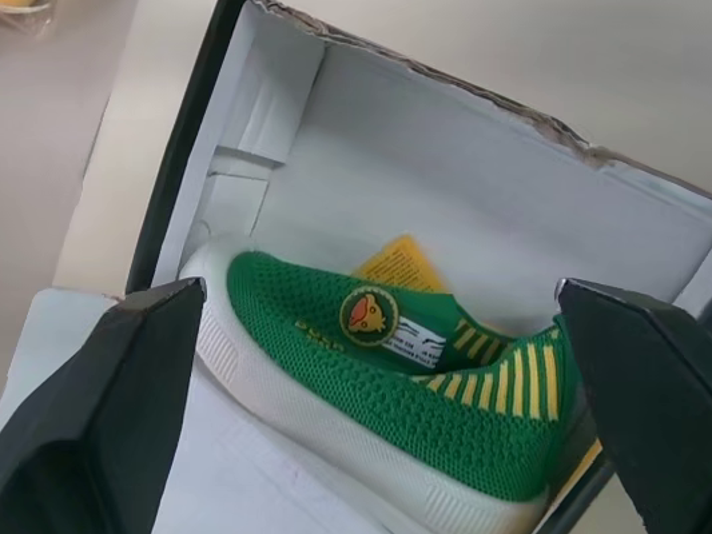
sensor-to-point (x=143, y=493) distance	7 cm
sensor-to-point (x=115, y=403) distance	6 cm
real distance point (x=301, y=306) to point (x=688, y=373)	13 cm
